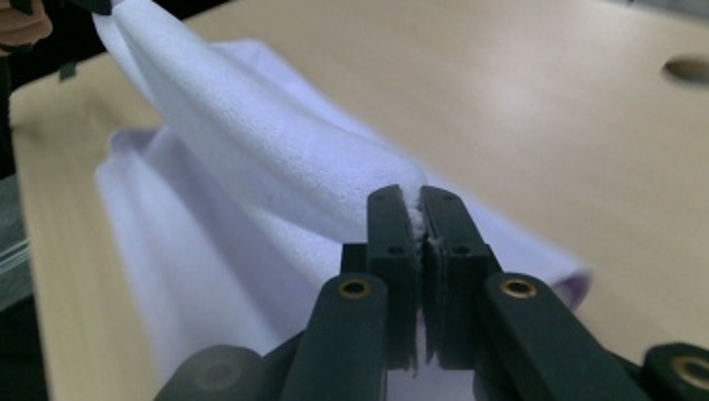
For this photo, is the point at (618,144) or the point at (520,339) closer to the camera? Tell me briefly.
It looks like the point at (520,339) is nearer.
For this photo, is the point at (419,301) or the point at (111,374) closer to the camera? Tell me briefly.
It looks like the point at (419,301) is nearer.
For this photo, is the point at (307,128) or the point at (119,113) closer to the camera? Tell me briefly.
It looks like the point at (307,128) is nearer.
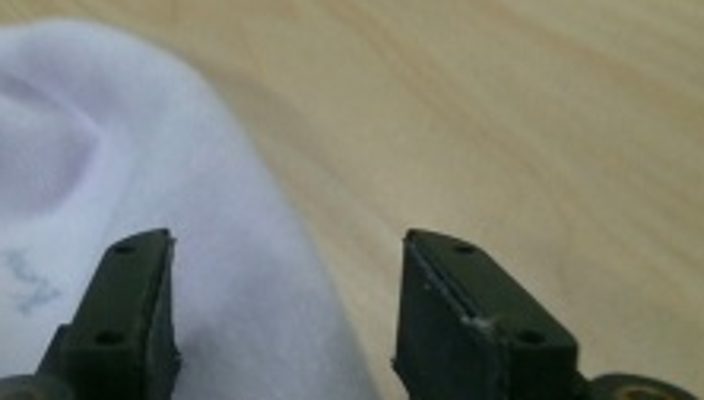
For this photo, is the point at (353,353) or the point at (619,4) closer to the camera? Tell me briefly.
It looks like the point at (353,353) is nearer.
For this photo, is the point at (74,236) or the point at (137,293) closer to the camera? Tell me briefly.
It looks like the point at (137,293) is nearer.
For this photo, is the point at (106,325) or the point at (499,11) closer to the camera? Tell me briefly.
It looks like the point at (106,325) is nearer.
